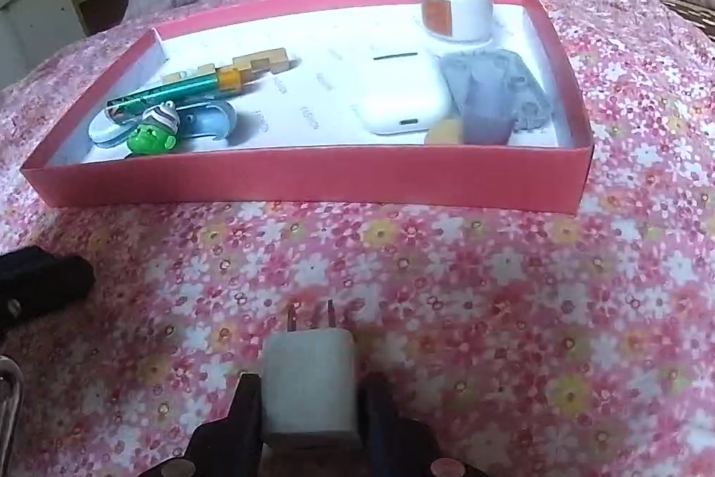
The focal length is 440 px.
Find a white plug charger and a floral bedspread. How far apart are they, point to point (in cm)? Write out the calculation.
White plug charger: at (305, 367), depth ≈ 11.2 cm
Floral bedspread: at (672, 350), depth ≈ 10.2 cm
Difference across the image ≈ 11.4 cm
Depth difference = 11.2 − 10.2 = 1.0 cm
Total distance = √(difference across the image² + depth difference²) = √(11.4² + 1.0²) = 11.4 cm
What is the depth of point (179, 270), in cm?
17.5
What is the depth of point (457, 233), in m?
0.151
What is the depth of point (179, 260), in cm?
17.9
